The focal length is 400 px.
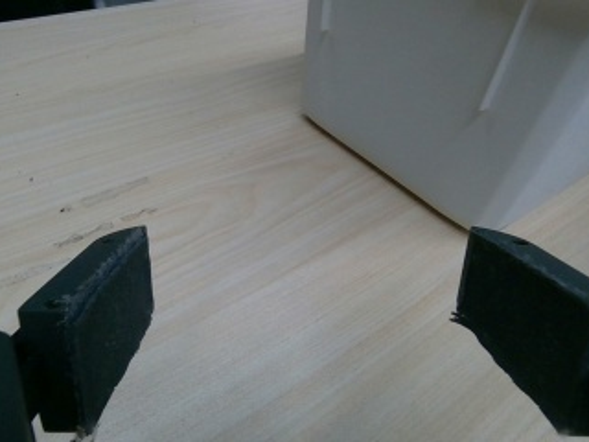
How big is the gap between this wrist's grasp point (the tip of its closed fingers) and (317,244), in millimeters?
93

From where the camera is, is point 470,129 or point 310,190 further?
point 310,190

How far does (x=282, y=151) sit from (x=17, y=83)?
0.219 metres

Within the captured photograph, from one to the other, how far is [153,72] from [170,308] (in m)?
0.232

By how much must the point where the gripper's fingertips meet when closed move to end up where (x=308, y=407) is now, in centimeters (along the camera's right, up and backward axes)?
(0.2, -6.2, -3.4)

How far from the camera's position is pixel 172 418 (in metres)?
0.139

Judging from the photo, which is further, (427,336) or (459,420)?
(427,336)

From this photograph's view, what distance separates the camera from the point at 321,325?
172 mm

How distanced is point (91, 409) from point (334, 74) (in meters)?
0.223

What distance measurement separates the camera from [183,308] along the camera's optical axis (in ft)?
0.562

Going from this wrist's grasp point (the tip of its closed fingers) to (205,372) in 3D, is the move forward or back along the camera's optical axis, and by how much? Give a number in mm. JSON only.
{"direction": "forward", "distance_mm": 39}

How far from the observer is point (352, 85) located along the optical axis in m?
0.237

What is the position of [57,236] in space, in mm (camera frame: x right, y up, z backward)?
(-119, -8, -192)

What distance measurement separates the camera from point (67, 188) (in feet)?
0.712

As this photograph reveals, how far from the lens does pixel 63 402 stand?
65 mm

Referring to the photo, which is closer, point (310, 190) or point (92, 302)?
point (92, 302)

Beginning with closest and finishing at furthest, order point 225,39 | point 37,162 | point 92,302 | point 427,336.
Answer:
1. point 92,302
2. point 427,336
3. point 37,162
4. point 225,39

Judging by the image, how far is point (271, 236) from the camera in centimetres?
20.6

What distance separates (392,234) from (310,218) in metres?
0.045

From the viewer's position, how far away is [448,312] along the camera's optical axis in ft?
0.602

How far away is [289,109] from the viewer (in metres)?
0.297

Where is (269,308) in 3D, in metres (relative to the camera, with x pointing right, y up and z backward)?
(-0.011, -0.039, -0.176)

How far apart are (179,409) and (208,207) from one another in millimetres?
107

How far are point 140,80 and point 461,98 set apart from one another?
0.243 m

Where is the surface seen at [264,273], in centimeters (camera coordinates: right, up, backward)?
(-1.5, -2.5, -18.9)

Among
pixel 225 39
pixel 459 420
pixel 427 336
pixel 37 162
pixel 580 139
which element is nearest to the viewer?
pixel 459 420

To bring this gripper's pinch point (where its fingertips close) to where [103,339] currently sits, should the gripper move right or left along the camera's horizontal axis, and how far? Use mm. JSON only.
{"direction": "left", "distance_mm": 39}
